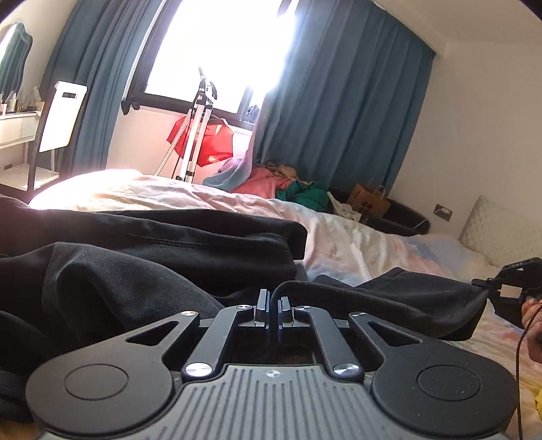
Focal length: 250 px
At what distance from the camera does the point at (397,229) appear in metres? Estimated at 1.58 m.
What's the camera's distance to the point at (250,69) in metres? About 1.70 m.
what is distance between the point at (397,229) and the point at (106,145)
Give it in metres. Just about 2.15 m.
Can you tell how far the point at (459,170) is from the camera in metres? Maybe 1.63 m.
what is distance of the point at (106,145) to the camera
Give it in metres. Depth: 1.45 m.
Range to the point at (446,228) in metres? It's 1.71 m away.
I want to know how far the point at (194,70) is from the camera. Give it in metres. Roughly 1.60 m from the viewpoint.
Depth estimate for the point at (242,75), please. Give it in metres. It's about 1.71 m away.
